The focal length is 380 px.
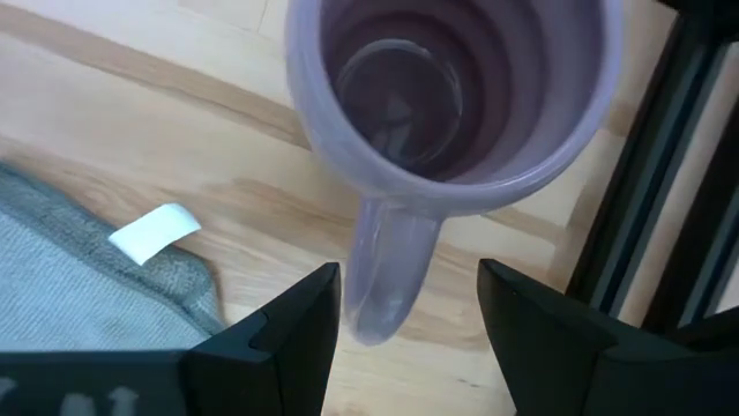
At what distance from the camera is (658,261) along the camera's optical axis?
0.216 metres

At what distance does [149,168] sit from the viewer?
7.05 inches

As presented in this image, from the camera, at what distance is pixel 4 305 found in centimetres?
16.0

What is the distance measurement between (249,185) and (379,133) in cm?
6.9

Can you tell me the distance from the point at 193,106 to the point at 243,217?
0.058 metres

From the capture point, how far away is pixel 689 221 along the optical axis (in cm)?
21.4

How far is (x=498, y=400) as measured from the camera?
214 mm

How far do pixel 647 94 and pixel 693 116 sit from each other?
25 mm

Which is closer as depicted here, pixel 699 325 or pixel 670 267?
pixel 699 325

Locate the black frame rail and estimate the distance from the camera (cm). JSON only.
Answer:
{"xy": [647, 184], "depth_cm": 20.1}

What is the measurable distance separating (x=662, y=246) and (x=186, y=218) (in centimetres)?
26.1

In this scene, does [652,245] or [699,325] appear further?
[652,245]

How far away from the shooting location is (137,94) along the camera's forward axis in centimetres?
17.6

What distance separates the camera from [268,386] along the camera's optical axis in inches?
2.14

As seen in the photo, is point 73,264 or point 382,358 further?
point 382,358

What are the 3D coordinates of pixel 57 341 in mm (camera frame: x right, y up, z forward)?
(-144, -59, 168)

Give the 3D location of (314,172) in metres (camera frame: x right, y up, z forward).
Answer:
(-0.030, 0.020, 0.189)

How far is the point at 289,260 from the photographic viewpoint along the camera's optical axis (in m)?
0.192

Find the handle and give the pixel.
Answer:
[387, 272]
